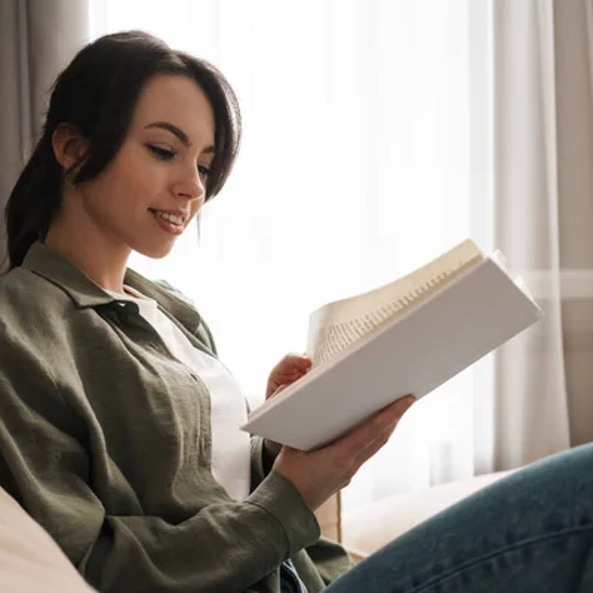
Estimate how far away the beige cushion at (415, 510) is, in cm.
144.9
